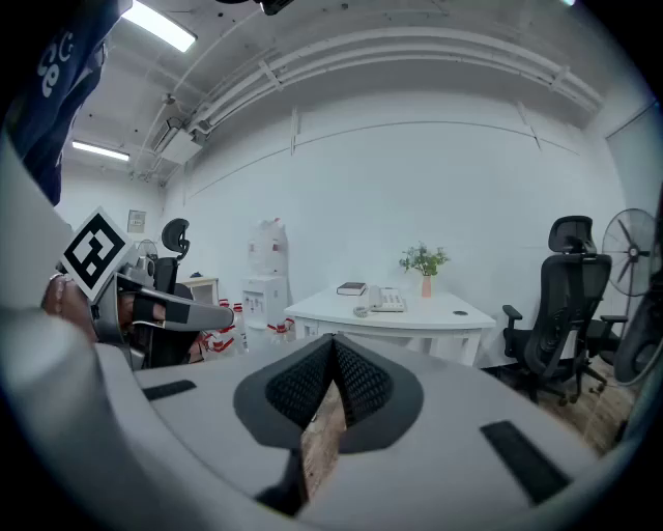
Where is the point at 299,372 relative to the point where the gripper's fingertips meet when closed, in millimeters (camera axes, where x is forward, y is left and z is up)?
(-36, 9, -6)

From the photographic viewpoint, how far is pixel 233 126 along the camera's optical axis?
1876 mm

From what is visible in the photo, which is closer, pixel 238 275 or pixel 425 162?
pixel 425 162

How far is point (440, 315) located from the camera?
556 millimetres

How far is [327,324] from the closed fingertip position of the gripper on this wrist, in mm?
600

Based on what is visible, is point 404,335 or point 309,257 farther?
point 309,257

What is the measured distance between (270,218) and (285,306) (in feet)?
2.897

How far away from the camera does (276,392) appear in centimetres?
5.5

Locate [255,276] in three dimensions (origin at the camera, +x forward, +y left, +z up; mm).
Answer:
(1254, 635, -142)

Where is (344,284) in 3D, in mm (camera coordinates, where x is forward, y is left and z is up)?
(1151, -106, -186)

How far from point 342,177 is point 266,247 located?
868mm

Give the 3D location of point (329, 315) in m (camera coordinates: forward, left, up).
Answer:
(0.639, 0.001, -0.237)

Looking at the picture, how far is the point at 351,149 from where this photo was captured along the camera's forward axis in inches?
47.51

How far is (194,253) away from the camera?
7.089 ft

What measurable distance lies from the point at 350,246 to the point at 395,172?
2.248 ft

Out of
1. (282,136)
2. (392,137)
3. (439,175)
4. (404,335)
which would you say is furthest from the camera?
(282,136)

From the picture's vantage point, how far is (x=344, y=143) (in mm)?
1230

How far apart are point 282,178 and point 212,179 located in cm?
153.2

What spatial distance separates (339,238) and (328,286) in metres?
0.409

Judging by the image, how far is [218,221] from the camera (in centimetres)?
187.7

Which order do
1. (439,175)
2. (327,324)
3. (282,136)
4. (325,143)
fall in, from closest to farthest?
1. (327,324)
2. (439,175)
3. (325,143)
4. (282,136)

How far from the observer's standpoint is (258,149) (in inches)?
63.77

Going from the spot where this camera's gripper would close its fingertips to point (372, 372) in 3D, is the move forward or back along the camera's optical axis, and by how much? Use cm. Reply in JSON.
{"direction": "back", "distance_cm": 4.0}

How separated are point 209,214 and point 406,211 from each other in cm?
256.6

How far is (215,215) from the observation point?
190.3 centimetres

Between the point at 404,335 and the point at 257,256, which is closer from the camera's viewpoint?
the point at 404,335

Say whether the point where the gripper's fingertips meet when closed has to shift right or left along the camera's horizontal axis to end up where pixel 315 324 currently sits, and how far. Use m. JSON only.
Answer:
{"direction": "left", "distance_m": 0.060}
